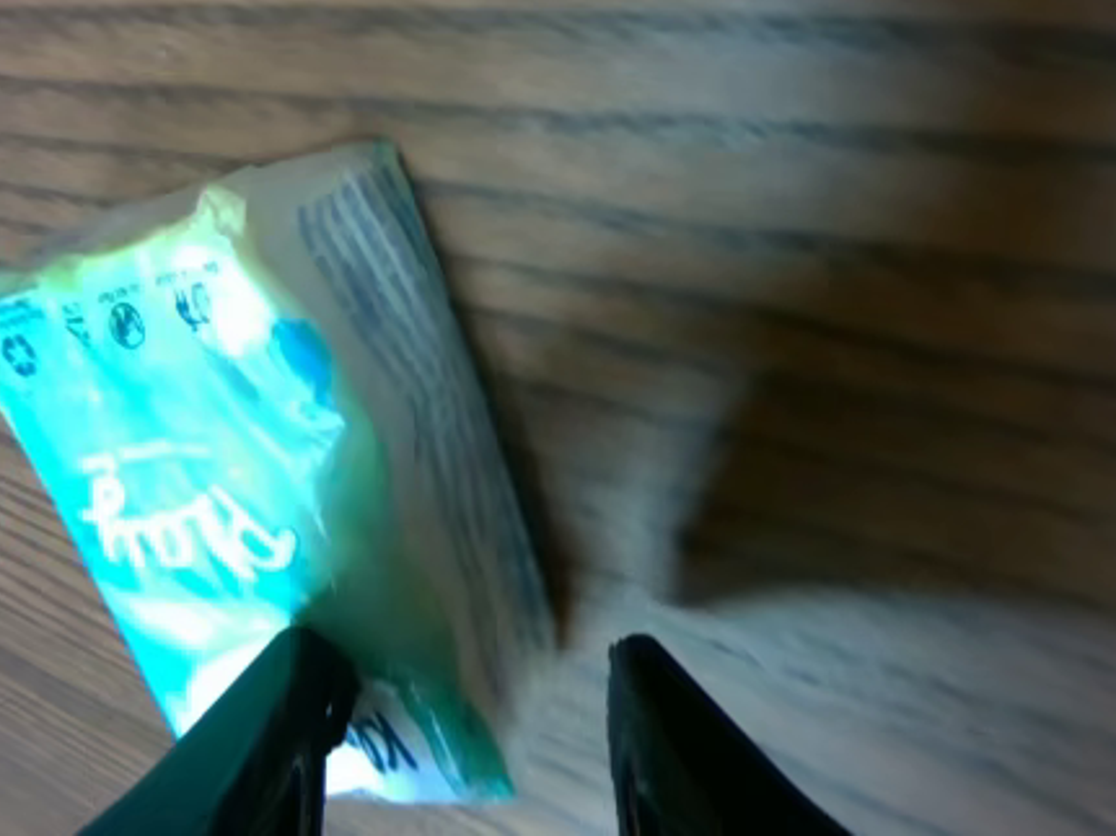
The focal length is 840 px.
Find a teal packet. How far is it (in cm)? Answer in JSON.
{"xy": [218, 353], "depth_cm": 7.7}
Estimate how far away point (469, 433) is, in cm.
9.7
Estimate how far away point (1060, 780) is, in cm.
9.1
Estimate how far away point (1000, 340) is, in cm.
7.6
